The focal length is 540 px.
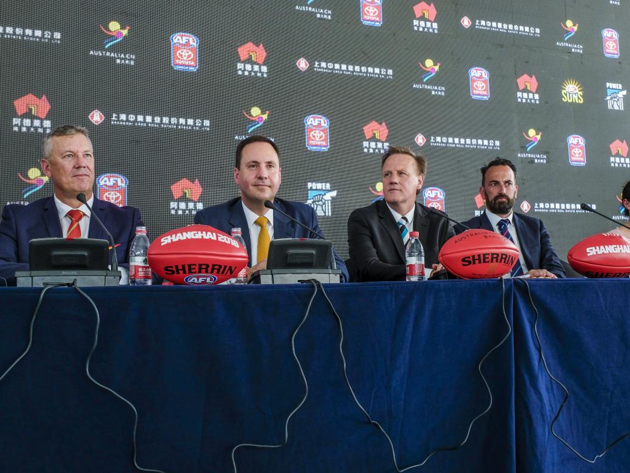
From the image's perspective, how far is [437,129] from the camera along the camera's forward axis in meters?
3.23

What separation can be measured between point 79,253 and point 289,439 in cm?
56

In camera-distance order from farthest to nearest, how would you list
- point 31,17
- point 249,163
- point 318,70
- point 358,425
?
point 318,70 → point 31,17 → point 249,163 → point 358,425

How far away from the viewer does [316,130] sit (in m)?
3.00

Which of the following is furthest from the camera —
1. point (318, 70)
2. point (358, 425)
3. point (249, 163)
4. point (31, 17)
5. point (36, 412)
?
point (318, 70)

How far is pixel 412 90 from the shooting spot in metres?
3.20

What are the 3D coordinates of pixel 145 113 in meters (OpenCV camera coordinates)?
(-0.85, -0.61, 2.71)

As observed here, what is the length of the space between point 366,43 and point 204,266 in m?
2.39

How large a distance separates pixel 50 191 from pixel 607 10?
366cm

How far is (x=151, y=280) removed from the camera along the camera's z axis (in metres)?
1.68

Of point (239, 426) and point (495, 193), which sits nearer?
point (239, 426)

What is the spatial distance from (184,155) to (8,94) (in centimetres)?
84

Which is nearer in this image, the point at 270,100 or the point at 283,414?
the point at 283,414

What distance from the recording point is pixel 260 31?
2950mm

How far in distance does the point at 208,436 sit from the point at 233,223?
44.5 inches

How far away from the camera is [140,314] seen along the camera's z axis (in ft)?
3.28

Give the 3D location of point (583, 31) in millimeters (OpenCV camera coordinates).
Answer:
(1781, -1360, 3621)

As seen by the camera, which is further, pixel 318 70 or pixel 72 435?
pixel 318 70

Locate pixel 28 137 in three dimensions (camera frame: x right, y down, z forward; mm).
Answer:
(-1336, -462, 2514)

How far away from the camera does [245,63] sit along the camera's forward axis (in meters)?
2.92

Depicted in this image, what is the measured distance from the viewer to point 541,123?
343 cm

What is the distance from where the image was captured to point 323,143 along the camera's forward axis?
301cm

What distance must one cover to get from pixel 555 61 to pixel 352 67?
1.41 metres
